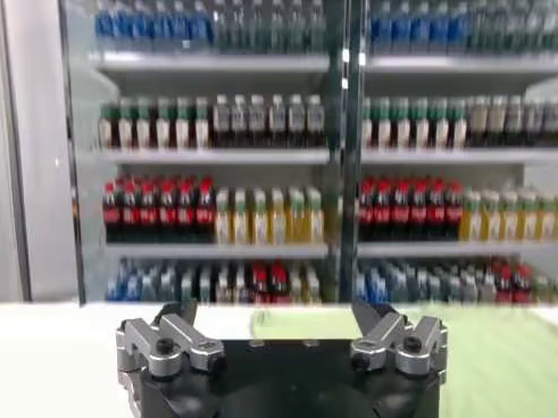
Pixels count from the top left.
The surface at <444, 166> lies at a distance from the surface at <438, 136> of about 0.2 metres.
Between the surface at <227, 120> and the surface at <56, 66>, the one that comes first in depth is the surface at <227, 120>.
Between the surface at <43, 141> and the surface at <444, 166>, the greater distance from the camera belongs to the surface at <43, 141>.
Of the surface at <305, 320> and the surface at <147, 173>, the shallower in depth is the surface at <305, 320>.
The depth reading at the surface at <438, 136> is 1.3 metres.
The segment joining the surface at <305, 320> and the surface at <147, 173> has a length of 1.1 metres.
